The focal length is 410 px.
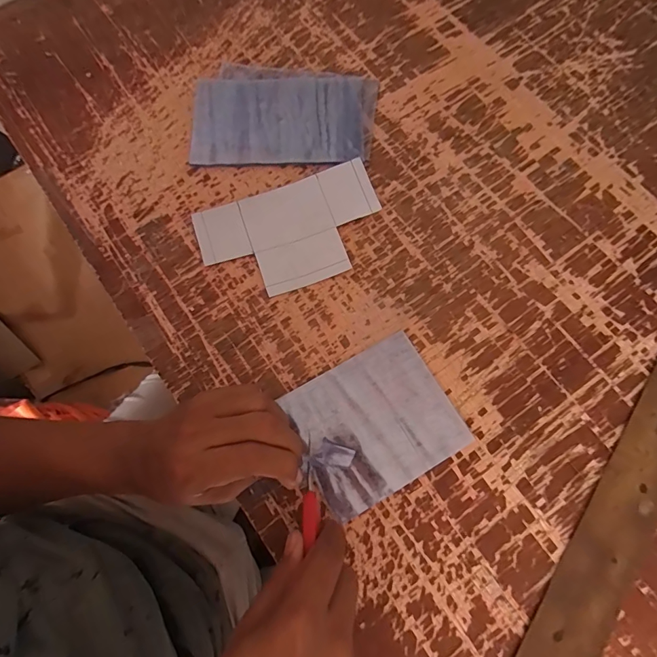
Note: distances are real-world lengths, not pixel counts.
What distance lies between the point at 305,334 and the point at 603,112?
1.311 feet

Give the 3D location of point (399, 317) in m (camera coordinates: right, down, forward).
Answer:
(0.062, -0.010, 0.358)

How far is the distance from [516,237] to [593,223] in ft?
0.252

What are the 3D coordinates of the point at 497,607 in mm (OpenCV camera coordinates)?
(120, 197, 289)

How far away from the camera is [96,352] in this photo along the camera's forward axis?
1.258 meters

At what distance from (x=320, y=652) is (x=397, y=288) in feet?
0.864

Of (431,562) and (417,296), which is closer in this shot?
(431,562)

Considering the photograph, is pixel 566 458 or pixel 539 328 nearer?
pixel 566 458

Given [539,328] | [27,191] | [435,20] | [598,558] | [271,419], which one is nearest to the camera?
[271,419]

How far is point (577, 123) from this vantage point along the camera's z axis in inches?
16.89

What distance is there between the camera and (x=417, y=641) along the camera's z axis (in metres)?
0.283

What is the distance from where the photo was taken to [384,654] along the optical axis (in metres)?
0.281

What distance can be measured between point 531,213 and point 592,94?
0.580ft

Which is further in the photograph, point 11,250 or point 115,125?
point 11,250

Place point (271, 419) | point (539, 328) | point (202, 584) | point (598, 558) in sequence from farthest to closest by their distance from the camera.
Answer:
point (202, 584) > point (539, 328) > point (598, 558) > point (271, 419)

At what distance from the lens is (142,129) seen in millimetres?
422

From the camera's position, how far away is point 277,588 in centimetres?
23.1

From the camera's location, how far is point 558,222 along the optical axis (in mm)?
390

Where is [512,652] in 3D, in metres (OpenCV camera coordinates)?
(0.126, 0.221, 0.279)

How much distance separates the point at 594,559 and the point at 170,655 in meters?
0.329

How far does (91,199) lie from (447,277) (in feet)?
1.140

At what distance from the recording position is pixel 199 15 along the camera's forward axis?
1.550 feet

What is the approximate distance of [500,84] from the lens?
0.445 m
